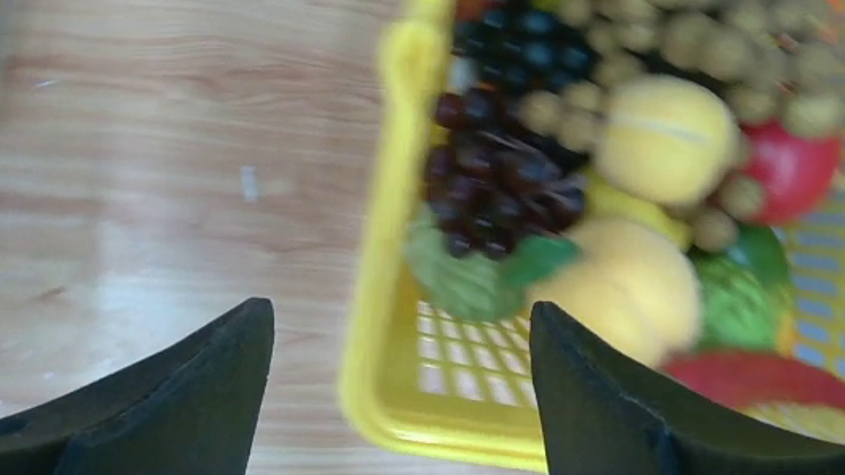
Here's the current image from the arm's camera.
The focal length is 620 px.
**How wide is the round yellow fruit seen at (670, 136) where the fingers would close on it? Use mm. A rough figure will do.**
61 millimeters, roughly.

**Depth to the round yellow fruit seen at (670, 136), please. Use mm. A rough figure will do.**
The camera is 284 millimeters from the round yellow fruit seen at (670, 136).

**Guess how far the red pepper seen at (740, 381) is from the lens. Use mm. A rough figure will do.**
Depth: 290 millimeters.

